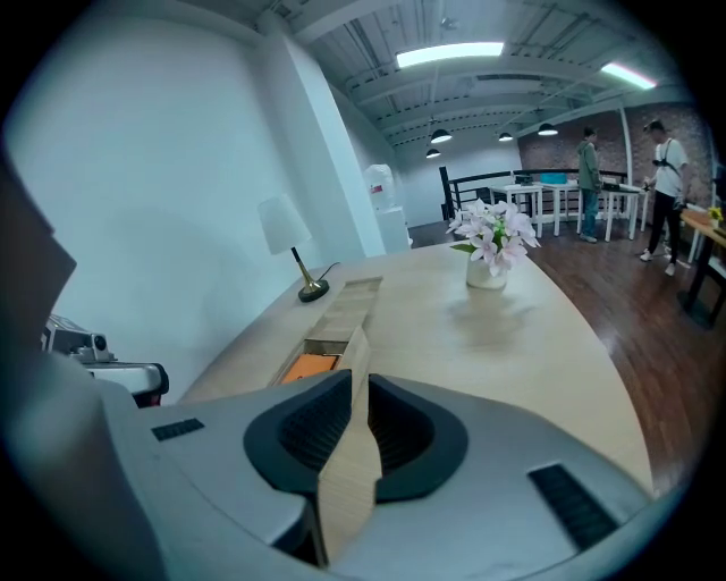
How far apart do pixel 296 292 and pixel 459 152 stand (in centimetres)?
568.0

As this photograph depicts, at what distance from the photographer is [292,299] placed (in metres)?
0.715

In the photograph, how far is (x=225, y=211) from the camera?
57.2 cm

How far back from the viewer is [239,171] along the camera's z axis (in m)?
0.618

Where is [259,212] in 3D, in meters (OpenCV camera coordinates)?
(-0.340, -0.255, 0.500)

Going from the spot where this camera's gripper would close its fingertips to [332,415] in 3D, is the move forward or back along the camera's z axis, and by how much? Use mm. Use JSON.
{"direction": "back", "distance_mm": 26}

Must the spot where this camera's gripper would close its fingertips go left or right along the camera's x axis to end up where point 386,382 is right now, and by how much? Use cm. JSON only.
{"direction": "right", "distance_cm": 2.2}

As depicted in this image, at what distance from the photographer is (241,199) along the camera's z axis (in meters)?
0.637

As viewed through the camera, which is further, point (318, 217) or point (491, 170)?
point (491, 170)

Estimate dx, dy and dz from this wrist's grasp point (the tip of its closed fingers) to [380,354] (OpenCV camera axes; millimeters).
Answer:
(47, 79, 221)

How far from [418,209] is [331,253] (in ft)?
15.250

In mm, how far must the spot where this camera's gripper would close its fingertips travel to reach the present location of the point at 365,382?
209

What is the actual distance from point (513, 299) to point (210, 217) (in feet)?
3.286

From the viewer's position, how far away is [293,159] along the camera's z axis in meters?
0.931

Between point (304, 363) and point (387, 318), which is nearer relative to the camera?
point (304, 363)

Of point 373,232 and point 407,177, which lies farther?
point 407,177

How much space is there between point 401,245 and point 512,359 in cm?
162.8

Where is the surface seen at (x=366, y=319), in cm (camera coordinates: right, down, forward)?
(1.7, 8.0, 43.7)

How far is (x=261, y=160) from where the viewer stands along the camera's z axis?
2.361ft

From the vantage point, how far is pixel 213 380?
39.0 centimetres

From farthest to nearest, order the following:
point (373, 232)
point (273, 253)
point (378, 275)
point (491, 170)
point (491, 170), point (373, 232), point (378, 275), point (273, 253)

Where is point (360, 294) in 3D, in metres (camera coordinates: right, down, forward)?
(0.000, 0.015, 0.408)

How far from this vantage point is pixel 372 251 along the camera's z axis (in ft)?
4.377

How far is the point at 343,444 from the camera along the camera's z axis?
197mm

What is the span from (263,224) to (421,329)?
572mm

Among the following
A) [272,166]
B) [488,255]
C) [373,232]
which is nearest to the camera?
[488,255]

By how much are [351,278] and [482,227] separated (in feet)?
1.613
